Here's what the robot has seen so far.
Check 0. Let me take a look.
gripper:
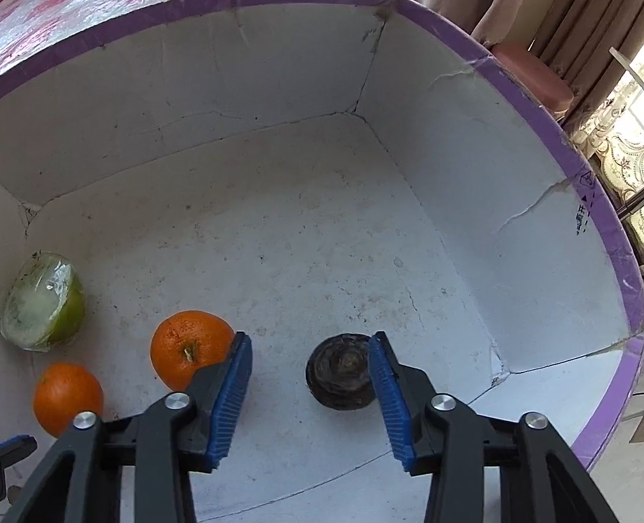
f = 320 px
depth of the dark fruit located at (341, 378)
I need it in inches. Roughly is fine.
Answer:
5
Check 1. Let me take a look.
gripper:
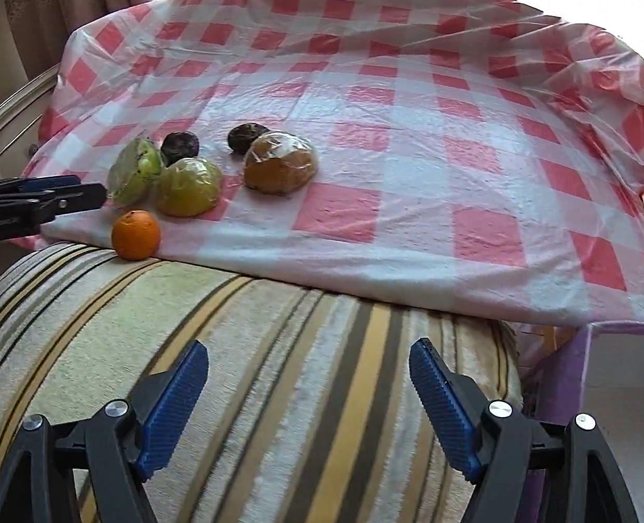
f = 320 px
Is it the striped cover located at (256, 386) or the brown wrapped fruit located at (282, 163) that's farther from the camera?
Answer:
brown wrapped fruit
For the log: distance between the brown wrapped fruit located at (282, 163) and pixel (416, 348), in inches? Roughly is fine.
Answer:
7
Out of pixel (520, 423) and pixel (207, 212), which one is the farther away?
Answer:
pixel (207, 212)
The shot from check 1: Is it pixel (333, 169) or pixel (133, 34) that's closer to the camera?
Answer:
pixel (333, 169)
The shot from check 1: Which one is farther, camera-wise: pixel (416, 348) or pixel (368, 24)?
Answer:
pixel (368, 24)
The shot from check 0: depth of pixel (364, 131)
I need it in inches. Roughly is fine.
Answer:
9
